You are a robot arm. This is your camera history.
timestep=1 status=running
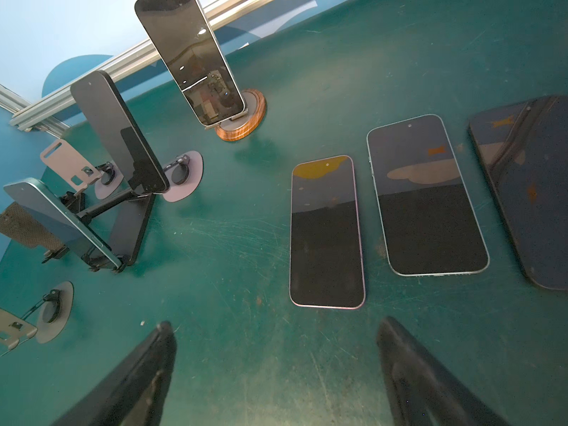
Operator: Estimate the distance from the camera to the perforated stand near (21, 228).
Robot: 37.6 centimeters
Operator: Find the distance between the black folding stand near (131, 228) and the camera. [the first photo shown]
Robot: 36.8 centimeters
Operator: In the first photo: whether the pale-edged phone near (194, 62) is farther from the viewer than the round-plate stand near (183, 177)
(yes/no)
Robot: no
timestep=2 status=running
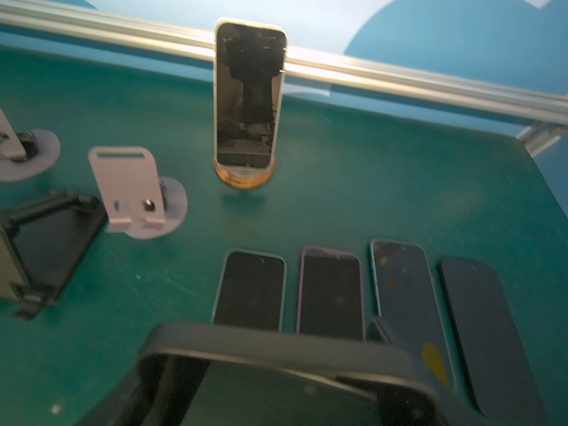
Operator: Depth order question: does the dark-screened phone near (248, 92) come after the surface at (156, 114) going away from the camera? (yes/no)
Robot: no
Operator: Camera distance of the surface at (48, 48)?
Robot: 40.7 centimeters
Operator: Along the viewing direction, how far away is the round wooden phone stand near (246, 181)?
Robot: 33.1 centimeters
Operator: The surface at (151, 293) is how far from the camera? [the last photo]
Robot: 25.6 centimeters
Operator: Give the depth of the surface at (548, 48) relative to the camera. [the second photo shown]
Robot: 35.7 centimeters
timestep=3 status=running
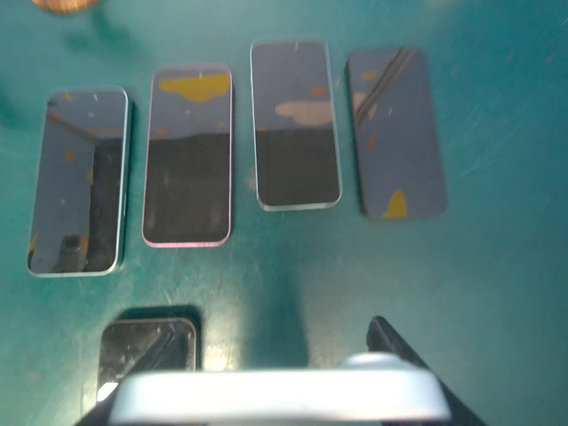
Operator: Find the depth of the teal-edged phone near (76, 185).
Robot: 18.9 centimeters
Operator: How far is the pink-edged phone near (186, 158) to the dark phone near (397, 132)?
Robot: 18.5 centimeters
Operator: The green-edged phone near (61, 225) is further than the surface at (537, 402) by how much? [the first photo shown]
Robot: 11.9 centimeters
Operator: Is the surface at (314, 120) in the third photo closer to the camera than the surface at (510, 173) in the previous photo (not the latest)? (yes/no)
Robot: yes
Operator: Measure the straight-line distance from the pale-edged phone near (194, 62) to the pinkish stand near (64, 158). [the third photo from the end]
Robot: 29.9 centimeters
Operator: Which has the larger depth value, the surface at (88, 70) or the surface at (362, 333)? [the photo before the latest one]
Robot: the surface at (88, 70)
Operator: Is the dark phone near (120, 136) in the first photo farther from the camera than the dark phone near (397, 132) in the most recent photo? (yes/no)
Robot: yes
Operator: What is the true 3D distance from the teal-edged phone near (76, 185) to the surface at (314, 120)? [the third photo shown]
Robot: 20.9 centimeters
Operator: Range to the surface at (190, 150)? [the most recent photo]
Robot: 19.8 centimeters
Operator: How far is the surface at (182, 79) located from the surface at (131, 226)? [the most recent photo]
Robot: 13.0 centimeters
